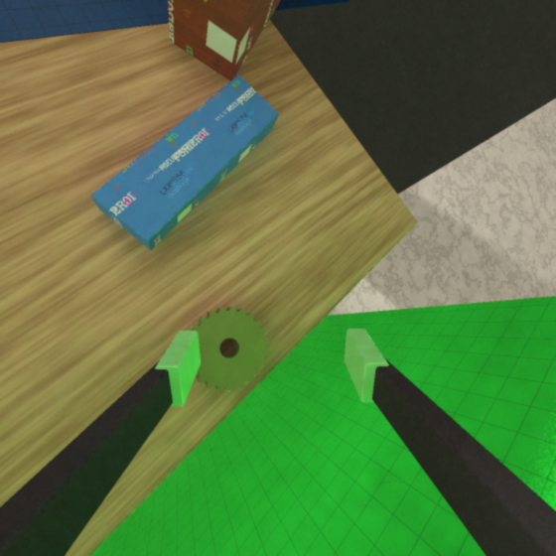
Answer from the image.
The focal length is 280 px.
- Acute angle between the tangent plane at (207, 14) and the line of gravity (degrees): 0
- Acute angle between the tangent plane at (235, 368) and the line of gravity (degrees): 90
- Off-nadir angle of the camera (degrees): 22
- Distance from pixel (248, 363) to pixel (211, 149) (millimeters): 134
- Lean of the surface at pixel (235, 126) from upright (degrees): 90
